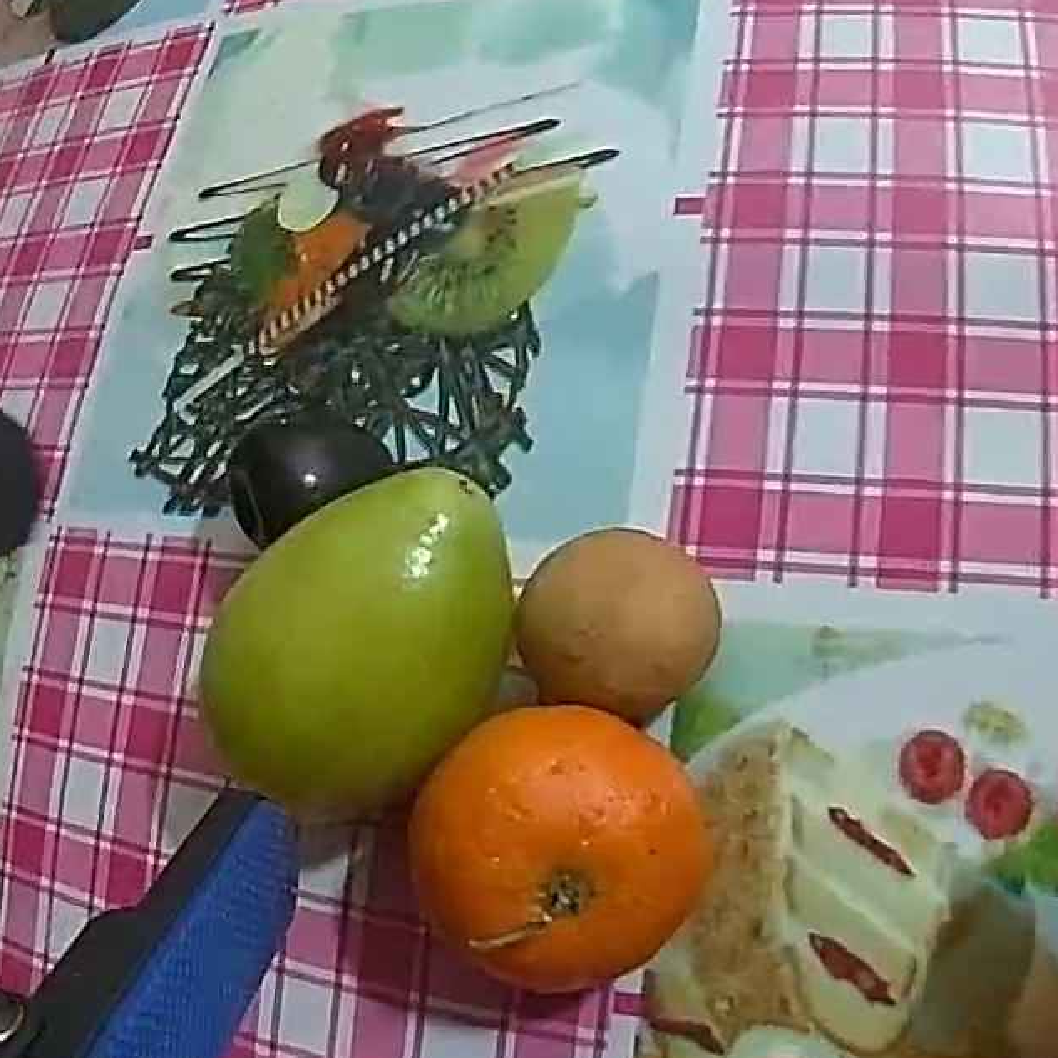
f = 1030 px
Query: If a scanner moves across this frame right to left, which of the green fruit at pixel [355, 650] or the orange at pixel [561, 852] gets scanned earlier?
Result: The orange.
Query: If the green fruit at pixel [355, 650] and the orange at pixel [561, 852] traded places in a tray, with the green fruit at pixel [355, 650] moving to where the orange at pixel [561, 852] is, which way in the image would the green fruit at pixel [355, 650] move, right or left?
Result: Right.
